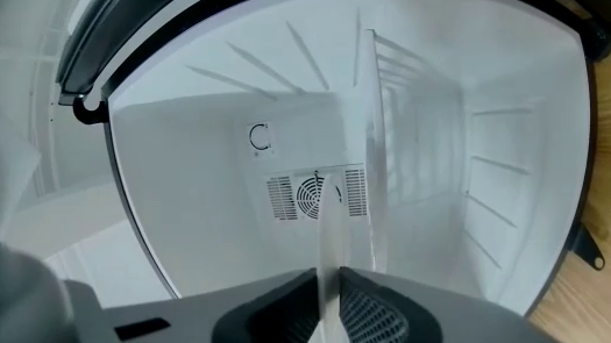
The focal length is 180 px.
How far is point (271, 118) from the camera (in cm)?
27.4
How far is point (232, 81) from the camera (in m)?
0.14
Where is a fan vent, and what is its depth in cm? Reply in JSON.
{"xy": [278, 186], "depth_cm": 31.2}
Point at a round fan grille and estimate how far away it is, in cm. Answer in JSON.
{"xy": [310, 190], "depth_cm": 30.5}
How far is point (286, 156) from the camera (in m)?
0.29
